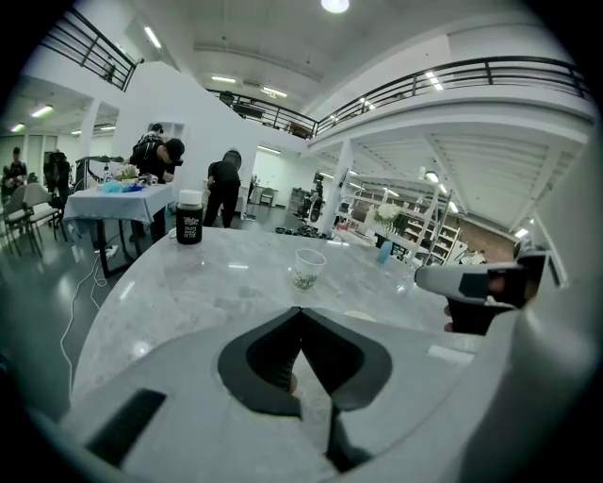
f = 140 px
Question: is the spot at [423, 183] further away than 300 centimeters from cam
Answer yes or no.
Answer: No

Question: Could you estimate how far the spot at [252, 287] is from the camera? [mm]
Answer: 304 millimeters

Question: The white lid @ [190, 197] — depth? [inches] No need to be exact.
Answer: 13 inches

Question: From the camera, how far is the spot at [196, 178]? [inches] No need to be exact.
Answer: 102 inches

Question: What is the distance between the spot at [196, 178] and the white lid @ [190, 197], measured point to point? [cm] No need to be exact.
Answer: 323 centimeters

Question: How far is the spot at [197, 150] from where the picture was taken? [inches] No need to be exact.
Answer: 94 inches

